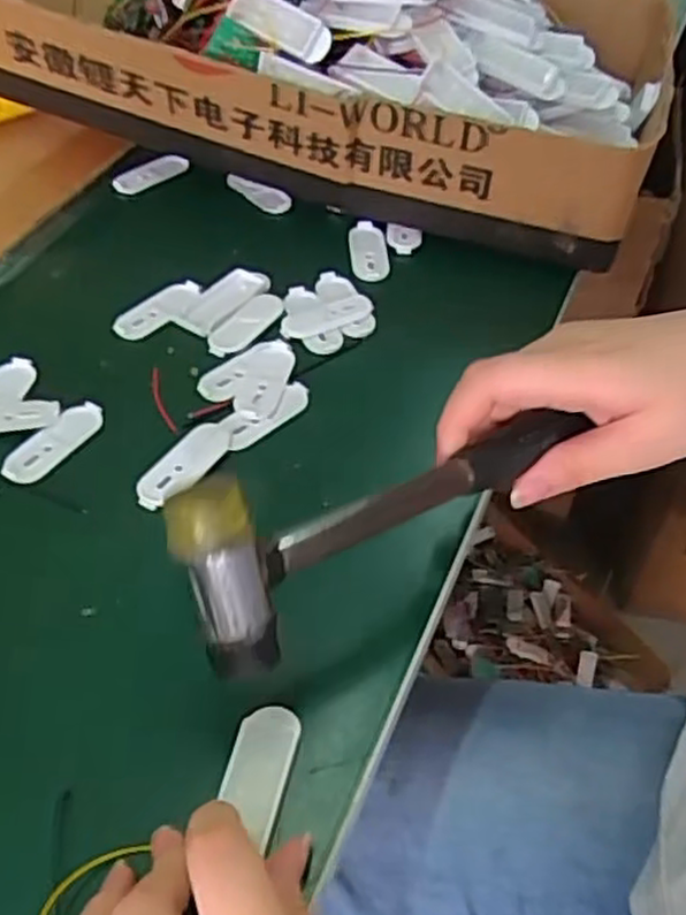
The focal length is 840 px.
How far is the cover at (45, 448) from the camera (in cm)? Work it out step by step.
Edge pixels: (7, 480), (99, 406)
Real size: about 5.1 cm
Size in pixels = sqrt((99 - 7)^2 + (480 - 406)^2) = 118 px
Depth = focal length * real size / size in pixels = 840 * 5.1 / 118 = 36.3 cm
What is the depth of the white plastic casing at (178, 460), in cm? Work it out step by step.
Edge pixels: (141, 506), (228, 423)
Real size: about 5.1 cm
Size in pixels = sqrt((228 - 141)^2 + (506 - 423)^2) = 120 px
Depth = focal length * real size / size in pixels = 840 * 5.1 / 120 = 35.7 cm
